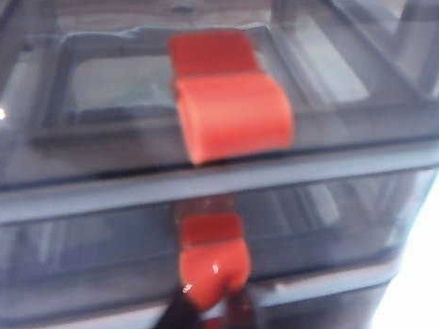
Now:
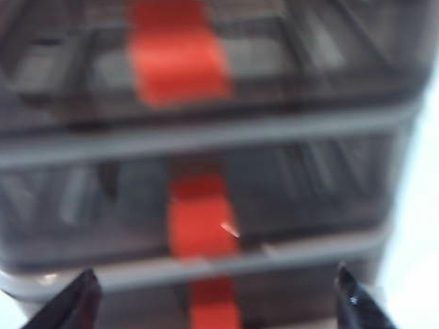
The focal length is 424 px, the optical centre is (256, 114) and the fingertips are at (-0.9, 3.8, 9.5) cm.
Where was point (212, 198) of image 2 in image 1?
[230, 242]
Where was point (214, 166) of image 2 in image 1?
[228, 206]
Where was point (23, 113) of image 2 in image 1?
[28, 162]
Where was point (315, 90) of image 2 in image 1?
[353, 129]
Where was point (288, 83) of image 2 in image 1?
[321, 121]
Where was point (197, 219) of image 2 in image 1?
[216, 268]
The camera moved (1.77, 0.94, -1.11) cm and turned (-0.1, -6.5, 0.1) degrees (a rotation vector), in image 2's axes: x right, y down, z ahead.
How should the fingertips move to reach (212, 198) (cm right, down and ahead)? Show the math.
In image 1: (230, 242)
Lens distortion: small
With the camera's turn undone = (230, 242) rotated by (0.1, 6.5, -0.1) degrees = (278, 241)
Parallax in x = 278 − 212 = 66 px
Pixels from centre = 278 − 256 = 22 px
Depth = (focal length × move right − pixels from centre × move ahead) / parallax = (424 × 1.77 − 22 × (-1.11)) / 66 = (750.48 − (-24.42)) / 66 = 774.9 / 66 = 11.7 cm
Right of the camera = (x − centre x) × depth / focal length = (212 − 256) × 11.7 / 424 = -1.2 cm
Down from the camera = (y − centre y) × depth / focal length = (198 − 114) × 11.7 / 424 = 2.3 cm
Offset = (right, down, depth) − fingertips = (-1.2, 2.3, 11.7) − (-0.9, 3.8, 9.5) = (-0.3, -1.5, 2.2) cm
Between the fingers? no
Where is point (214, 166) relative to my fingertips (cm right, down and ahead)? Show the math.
In image 1: (228, 206)
Lens distortion: small
With the camera's turn undone = (228, 206) rotated by (0.1, 6.5, -0.1) degrees = (276, 205)
Parallax in x = 276 − 214 = 62 px
Pixels from centre = 276 − 256 = 20 px
Depth = (focal length × move right − pixels from centre × move ahead) / parallax = (424 × 1.77 − 20 × (-1.11)) / 62 = (750.48 − (-22.2)) / 62 = 772.68 / 62 = 12.5 cm
Right of the camera = (x − centre x) × depth / focal length = (214 − 256) × 12.5 / 424 = -1.2 cm
Down from the camera = (y − centre y) × depth / focal length = (166 − 114) × 12.5 / 424 = 1.5 cm
Offset = (right, down, depth) − fingertips = (-1.2, 1.5, 12.5) − (-0.9, 3.8, 9.5) = (-0.3, -2.3, 3.0) cm
Between the fingers? no
